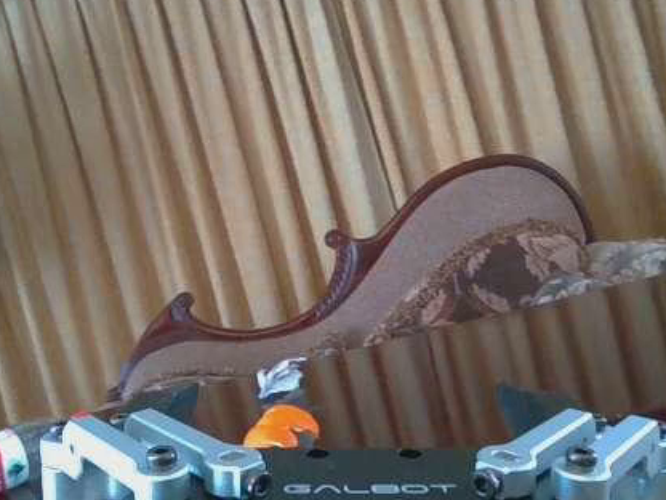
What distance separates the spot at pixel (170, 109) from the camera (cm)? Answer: 263.9 cm
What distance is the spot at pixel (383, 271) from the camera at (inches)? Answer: 81.4 in
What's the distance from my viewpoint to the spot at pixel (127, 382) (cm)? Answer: 210.4 cm
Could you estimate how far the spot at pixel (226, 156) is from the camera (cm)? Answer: 263.0 cm
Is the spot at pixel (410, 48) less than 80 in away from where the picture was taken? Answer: No
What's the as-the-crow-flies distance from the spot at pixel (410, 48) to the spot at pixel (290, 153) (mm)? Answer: 665 mm
